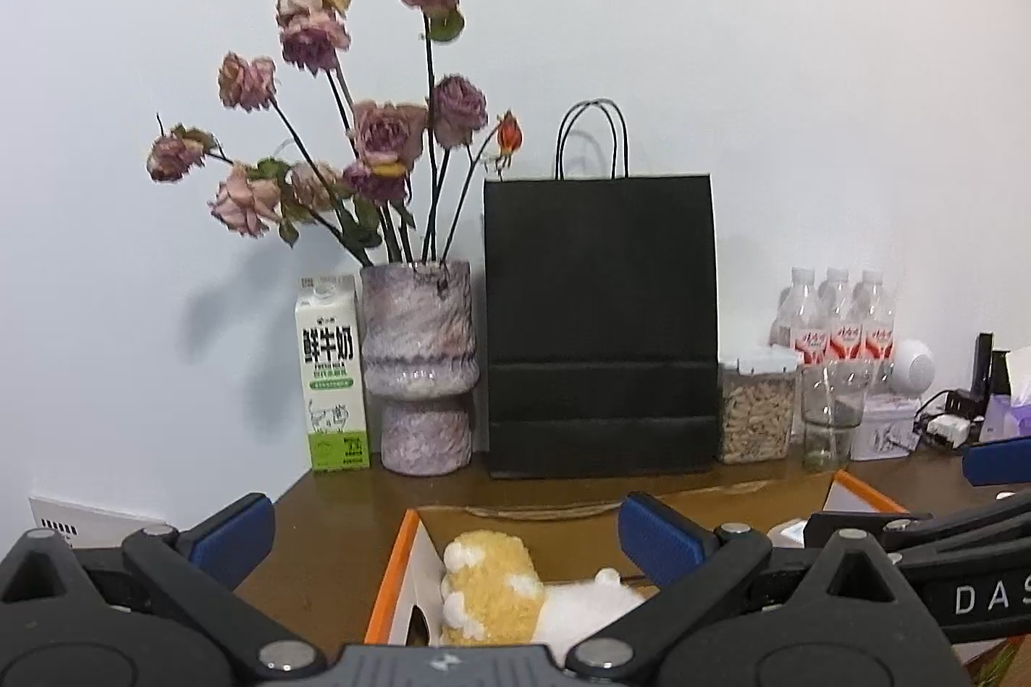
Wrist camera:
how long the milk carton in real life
around 23.8 cm
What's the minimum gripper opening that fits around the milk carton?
around 7.3 cm
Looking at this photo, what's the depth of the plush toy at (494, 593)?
around 27.4 cm
